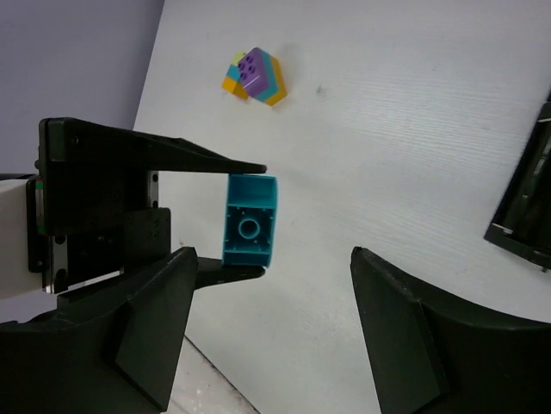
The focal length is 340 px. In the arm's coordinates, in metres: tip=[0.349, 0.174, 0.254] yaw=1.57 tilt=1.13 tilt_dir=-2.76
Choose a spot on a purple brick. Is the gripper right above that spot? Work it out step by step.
Purple brick: pixel (253, 75)
Spot straight below the gripper: (430, 253)
Offset right in the picture ≈ -0.189 m
Offset up in the picture ≈ 0.233 m
Picture right, in the arm's axes = (cos(yaw), sin(yaw)) = (cos(1.57), sin(1.57)) = (0.001, 1.000)
Picture up, in the arm's axes = (-sin(yaw), cos(yaw)) = (-1.000, 0.001)
Move = offset right · picture right + offset up · picture up = -0.189 · (0.001, 1.000) + 0.233 · (-1.000, 0.001) = (-0.233, -0.189) m
Target = tip + move = (0.349, 0.174) + (-0.233, -0.189) = (0.116, -0.015) m
Length of the move = √((-0.233)² + (-0.189)²) = 0.300 m
Lined up (within 0.02 m)? 0.300 ≥ 0.02, so no
